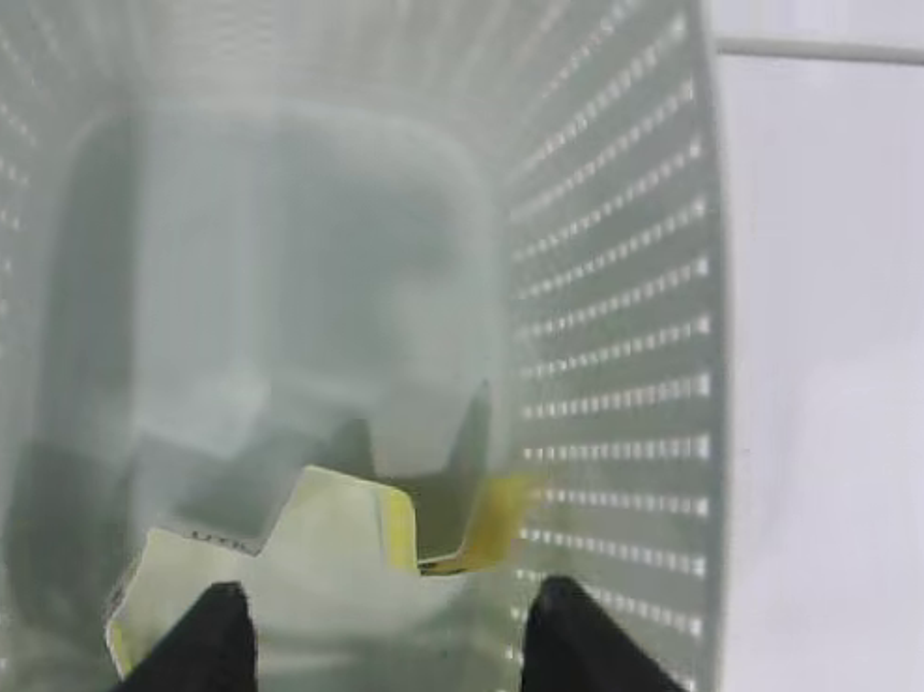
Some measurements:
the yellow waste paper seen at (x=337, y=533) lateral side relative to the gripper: left
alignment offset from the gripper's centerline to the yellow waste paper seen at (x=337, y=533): 1.1 cm to the left / 5.8 cm down
